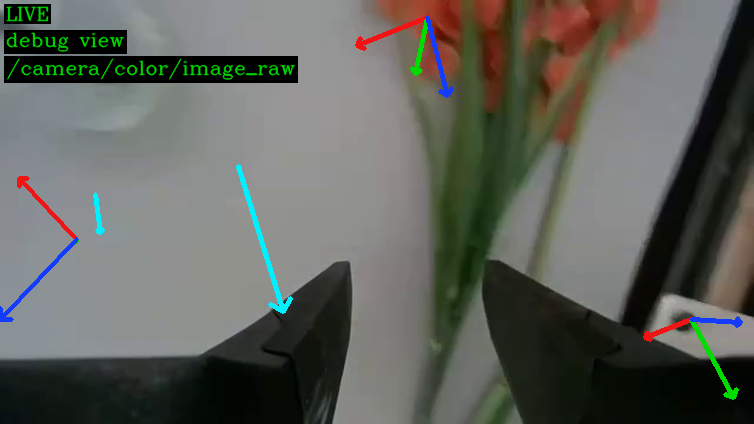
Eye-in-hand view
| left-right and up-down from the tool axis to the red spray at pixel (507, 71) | 47 mm right and 56 mm up |
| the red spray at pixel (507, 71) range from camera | 167 mm |
